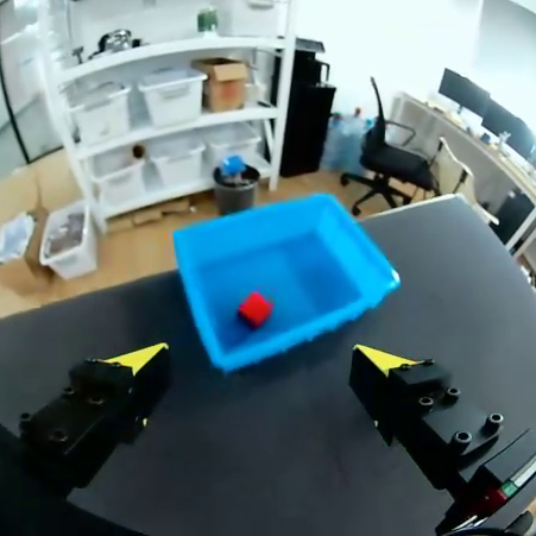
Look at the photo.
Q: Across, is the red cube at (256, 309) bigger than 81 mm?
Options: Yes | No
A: No
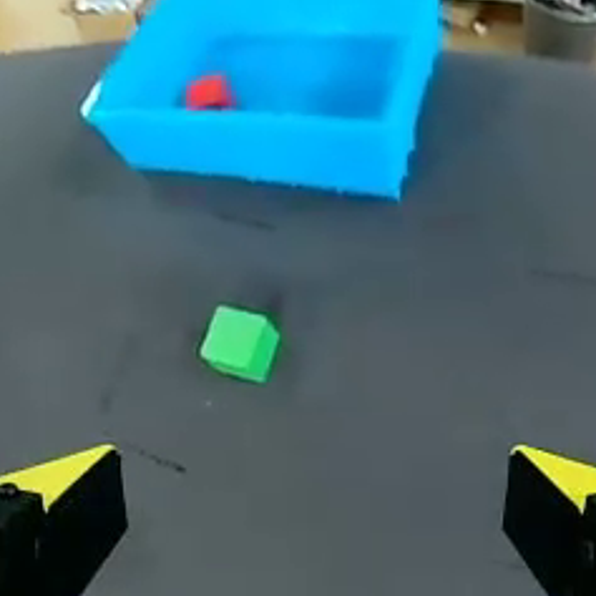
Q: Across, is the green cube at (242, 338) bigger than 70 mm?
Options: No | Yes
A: No
